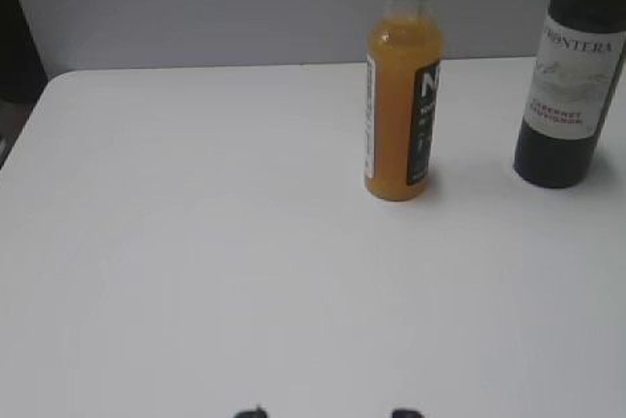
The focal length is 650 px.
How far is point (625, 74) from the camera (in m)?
0.641
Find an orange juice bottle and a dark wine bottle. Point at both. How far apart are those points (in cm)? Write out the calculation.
Orange juice bottle: at (405, 98), depth ≈ 44.7 cm
Dark wine bottle: at (578, 85), depth ≈ 44.7 cm
Offset across the image ≈ 11.8 cm
Depth offset = 44.7 - 44.7 = 0.0 cm
Total distance = √(offset across the image² + depth offset²) = √(11.8² + 0.0²) = 11.8 cm
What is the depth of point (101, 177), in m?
0.527
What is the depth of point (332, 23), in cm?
62.6
